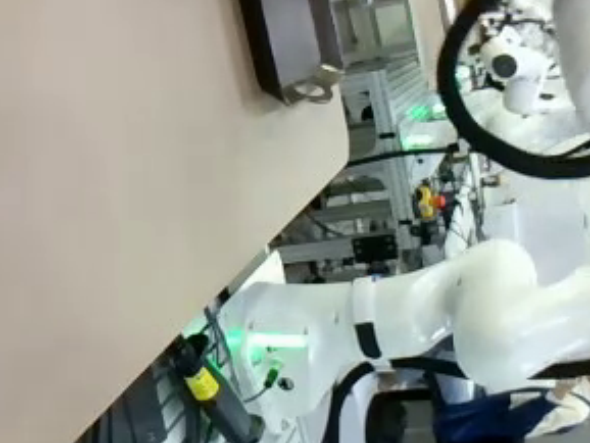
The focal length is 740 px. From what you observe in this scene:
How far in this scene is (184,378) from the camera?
0.858 m

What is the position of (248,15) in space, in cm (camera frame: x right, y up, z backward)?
(-5.1, 23.0, -80.2)

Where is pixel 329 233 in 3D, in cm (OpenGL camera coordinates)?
(14.6, -5.0, -310.2)

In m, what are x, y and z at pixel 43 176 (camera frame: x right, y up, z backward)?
(-0.158, 0.030, -0.451)

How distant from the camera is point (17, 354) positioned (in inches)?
16.01

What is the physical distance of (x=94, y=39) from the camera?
52.0 cm

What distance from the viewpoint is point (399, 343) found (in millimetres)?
1013

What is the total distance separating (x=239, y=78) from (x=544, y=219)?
1841mm

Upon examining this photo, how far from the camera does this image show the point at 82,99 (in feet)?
1.632

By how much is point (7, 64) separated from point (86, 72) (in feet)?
0.286

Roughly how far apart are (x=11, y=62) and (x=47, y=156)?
0.066 metres

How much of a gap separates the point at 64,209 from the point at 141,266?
0.105m

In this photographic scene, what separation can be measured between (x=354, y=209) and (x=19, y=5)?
266.8cm

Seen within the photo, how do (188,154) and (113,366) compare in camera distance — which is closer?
(113,366)

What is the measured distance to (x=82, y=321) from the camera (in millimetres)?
475

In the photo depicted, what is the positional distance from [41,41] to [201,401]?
21.28 inches

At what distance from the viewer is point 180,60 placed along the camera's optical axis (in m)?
0.655

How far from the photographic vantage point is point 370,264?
307.4 cm

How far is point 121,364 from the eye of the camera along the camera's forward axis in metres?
0.513
